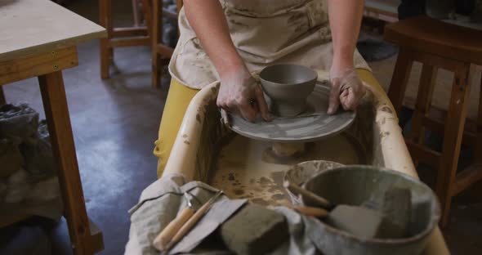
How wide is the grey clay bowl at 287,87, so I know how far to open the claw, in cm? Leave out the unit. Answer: 12
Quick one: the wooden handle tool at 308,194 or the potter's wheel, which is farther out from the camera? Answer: potter's wheel
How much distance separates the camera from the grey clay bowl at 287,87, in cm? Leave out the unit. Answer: 164
